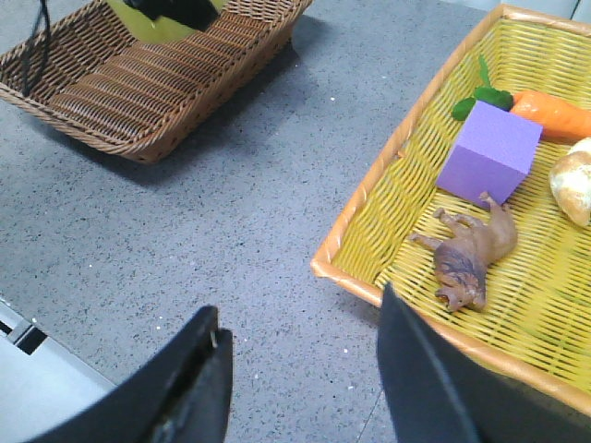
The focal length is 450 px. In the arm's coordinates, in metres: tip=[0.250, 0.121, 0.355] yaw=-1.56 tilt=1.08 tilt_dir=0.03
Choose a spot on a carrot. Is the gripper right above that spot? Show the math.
Carrot: pixel (565, 122)
Going straight down, the gripper lands: below the image
Gap right in the image ≈ 0.244 m
Gap up in the image ≈ 0.295 m
Image right, in the arm's axes = (cos(yaw), sin(yaw)) = (cos(-1.56), sin(-1.56)) = (0.011, -1.000)
Image up, in the arm's axes = (-sin(yaw), cos(yaw)) = (1.000, 0.011)
Move = gap right × image right + gap up × image up = 0.244 × (0.011, -1.000) + 0.295 × (1.000, 0.011) = (0.298, -0.241) m
Goal = tip + move = (0.250, 0.121) + (0.298, -0.241) = (0.548, -0.120) m
Length of the move = √(0.298² + (-0.241)²) = 0.383 m
Lined up (within 0.02 m)? 0.383 ≥ 0.02, so no
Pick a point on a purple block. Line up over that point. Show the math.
Purple block: pixel (493, 151)
Going straight down, the gripper lands: below the image
Gap right in the image ≈ 0.153 m
Gap up in the image ≈ 0.231 m
Image right, in the arm's axes = (cos(yaw), sin(yaw)) = (cos(-1.56), sin(-1.56)) = (0.011, -1.000)
Image up, in the arm's axes = (-sin(yaw), cos(yaw)) = (1.000, 0.011)
Move = gap right × image right + gap up × image up = 0.153 × (0.011, -1.000) + 0.231 × (1.000, 0.011) = (0.233, -0.150) m
Goal = tip + move = (0.250, 0.121) + (0.233, -0.150) = (0.483, -0.029) m
Length of the move = √(0.233² + (-0.150)²) = 0.277 m
Already lined up (within 0.02 m)? 0.277 ≥ 0.02, so no
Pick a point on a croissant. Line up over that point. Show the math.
Croissant: pixel (571, 171)
Going straight down, the gripper lands: below the image
Gap right in the image ≈ 0.223 m
Gap up in the image ≈ 0.230 m
Image right, in the arm's axes = (cos(yaw), sin(yaw)) = (cos(-1.56), sin(-1.56)) = (0.011, -1.000)
Image up, in the arm's axes = (-sin(yaw), cos(yaw)) = (1.000, 0.011)
Move = gap right × image right + gap up × image up = 0.223 × (0.011, -1.000) + 0.230 × (1.000, 0.011) = (0.232, -0.220) m
Goal = tip + move = (0.250, 0.121) + (0.232, -0.220) = (0.482, -0.099) m
Length of the move = √(0.232² + (-0.220)²) = 0.320 m
Already lined up (within 0.02 m)? 0.320 ≥ 0.02, so no
